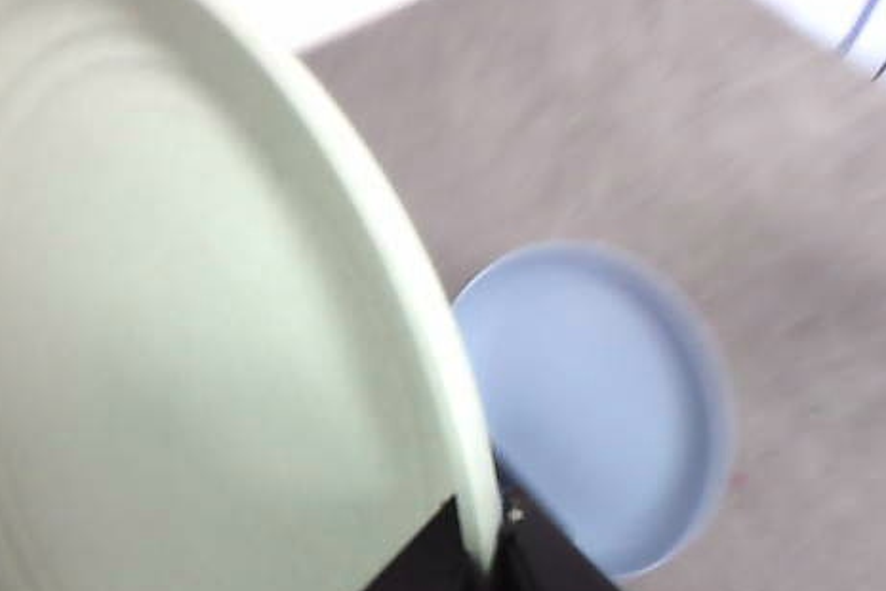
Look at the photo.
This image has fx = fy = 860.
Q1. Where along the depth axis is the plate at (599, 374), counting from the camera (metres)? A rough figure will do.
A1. 0.50 metres

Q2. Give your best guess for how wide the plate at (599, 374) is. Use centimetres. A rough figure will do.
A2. 19 centimetres

